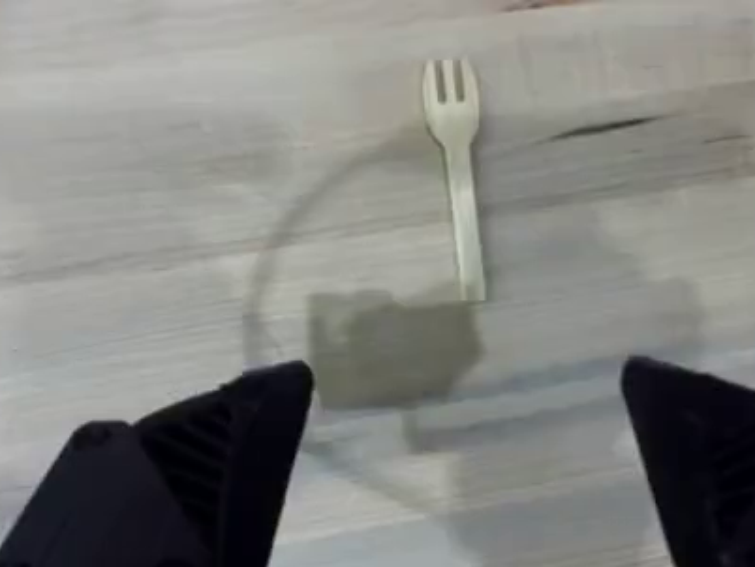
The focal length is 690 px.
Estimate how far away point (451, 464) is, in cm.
34.5
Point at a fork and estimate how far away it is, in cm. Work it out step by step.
Pixel: (457, 173)
Edge pixels: (449, 59), (455, 257)
Size in pixels = sqrt((455 - 449)^2 + (257 - 59)^2) = 198 px
Physical size: about 9.1 cm
Distance from the camera = focal length * physical size / size in pixels = 690 * 9.1 / 198 = 31.7 cm
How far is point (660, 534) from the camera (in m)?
0.363
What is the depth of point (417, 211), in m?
0.325
